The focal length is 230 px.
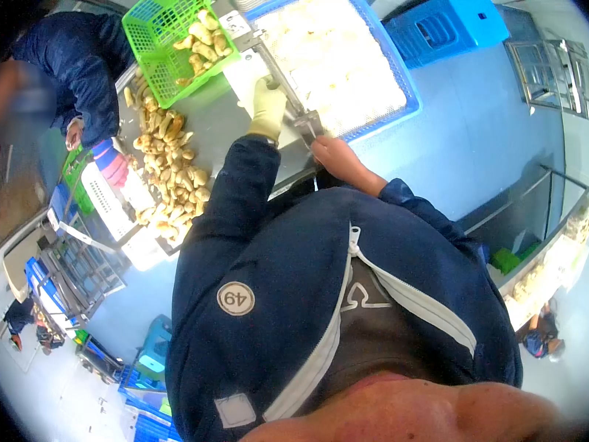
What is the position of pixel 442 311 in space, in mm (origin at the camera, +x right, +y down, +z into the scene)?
(99, 62, 119)

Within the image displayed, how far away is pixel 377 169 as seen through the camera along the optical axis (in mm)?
1333

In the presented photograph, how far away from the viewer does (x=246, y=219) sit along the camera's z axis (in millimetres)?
330

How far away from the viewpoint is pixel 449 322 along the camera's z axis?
0.115 m

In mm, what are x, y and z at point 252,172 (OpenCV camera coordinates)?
(-66, -76, 346)

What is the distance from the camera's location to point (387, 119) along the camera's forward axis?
26.93 inches

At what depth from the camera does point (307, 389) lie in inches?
4.54

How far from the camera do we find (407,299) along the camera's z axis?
134 millimetres

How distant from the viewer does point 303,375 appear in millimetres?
120

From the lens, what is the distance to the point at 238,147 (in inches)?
14.35

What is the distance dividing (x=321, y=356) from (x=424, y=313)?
73mm

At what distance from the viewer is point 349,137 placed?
728mm

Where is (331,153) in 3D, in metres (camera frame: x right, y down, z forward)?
(0.067, -0.123, 0.398)
